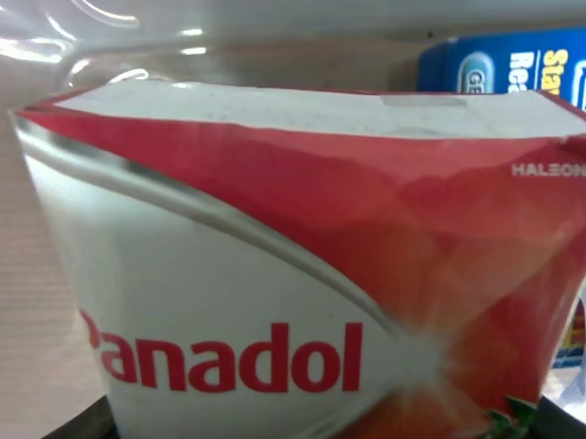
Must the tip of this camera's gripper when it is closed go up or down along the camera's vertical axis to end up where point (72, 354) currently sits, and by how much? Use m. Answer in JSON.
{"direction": "down", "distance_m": 0.018}

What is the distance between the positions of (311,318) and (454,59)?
75 millimetres

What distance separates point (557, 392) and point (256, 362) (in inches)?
3.97

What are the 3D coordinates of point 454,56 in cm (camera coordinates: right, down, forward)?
(3.9, -3.9, 9.3)

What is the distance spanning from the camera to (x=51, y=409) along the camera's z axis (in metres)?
0.16

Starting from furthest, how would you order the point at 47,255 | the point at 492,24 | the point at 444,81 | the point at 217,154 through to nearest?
the point at 47,255, the point at 492,24, the point at 444,81, the point at 217,154

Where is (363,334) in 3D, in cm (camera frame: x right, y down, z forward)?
(1.0, 1.6, 5.3)

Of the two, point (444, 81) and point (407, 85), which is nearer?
point (444, 81)

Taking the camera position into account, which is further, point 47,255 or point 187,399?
point 47,255

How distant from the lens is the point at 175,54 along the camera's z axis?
12.7cm

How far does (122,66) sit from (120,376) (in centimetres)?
10.5

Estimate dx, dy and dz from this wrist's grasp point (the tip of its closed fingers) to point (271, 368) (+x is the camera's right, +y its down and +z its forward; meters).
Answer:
(-0.006, -0.013, -0.040)

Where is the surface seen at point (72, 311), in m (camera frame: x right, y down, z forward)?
(-0.083, 0.035, 0.152)

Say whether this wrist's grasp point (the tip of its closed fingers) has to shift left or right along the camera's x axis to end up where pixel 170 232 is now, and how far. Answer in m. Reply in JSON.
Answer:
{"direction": "left", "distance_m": 0.018}

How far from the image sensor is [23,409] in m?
0.16

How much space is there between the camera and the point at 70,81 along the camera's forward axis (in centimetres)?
13.0

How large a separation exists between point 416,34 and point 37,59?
0.397 feet

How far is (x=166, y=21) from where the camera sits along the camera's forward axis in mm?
125

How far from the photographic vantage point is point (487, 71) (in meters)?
0.09

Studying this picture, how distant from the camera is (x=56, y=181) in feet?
0.17

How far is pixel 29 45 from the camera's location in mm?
128

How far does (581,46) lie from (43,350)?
201 mm

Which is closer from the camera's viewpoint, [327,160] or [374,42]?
[327,160]

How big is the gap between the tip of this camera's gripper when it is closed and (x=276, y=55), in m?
0.09

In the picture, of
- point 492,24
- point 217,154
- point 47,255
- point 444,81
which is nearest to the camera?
point 217,154

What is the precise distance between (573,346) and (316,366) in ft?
0.30

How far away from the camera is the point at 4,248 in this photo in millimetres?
146
